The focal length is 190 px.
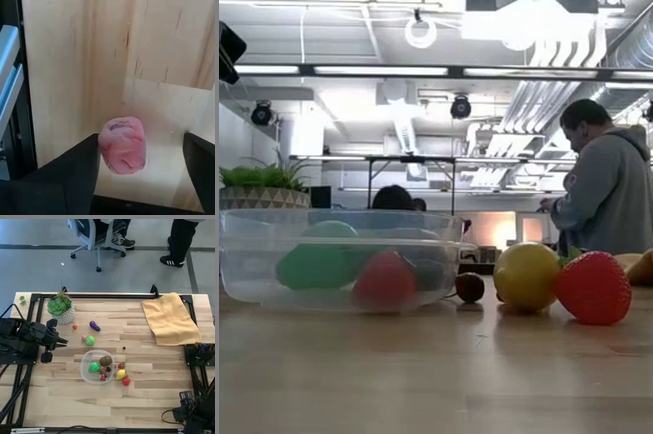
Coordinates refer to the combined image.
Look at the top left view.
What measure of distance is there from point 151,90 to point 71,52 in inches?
1.71

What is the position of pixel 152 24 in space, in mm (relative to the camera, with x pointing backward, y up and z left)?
(-84, 36, -20)

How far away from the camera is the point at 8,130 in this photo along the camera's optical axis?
0.12 meters

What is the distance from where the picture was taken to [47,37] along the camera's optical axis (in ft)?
0.31

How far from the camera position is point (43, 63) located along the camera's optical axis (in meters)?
0.10

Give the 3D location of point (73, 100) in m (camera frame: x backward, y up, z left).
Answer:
(-0.107, 0.004, 0.018)

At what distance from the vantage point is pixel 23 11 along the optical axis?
0.09 meters

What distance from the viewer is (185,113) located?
0.10 metres

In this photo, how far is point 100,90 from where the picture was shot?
0.10 m

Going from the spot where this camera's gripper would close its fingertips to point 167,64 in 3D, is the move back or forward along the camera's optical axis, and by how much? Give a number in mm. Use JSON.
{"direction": "back", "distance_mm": 18}

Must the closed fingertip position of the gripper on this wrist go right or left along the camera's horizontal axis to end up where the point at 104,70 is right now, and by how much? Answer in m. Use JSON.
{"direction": "left", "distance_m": 0.022}

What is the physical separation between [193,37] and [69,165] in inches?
2.92

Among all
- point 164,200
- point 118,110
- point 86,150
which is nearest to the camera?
point 86,150

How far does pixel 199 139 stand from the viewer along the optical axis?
0.09 metres

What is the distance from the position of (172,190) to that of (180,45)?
0.300 feet

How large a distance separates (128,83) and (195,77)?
0.03 metres

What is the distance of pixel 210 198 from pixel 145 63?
0.211 ft

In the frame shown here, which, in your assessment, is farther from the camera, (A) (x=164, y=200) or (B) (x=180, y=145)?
(A) (x=164, y=200)

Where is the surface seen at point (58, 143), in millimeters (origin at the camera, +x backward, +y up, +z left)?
(-122, -22, 30)

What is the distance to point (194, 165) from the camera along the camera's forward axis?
0.09 metres

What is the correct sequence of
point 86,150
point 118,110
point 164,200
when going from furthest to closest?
point 164,200 → point 118,110 → point 86,150

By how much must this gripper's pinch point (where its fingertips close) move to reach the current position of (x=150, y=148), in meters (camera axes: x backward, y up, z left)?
(-0.004, -0.005, -0.005)

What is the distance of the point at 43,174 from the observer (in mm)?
64

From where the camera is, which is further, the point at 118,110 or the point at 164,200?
the point at 164,200

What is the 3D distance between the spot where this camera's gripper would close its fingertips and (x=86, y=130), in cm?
3.4
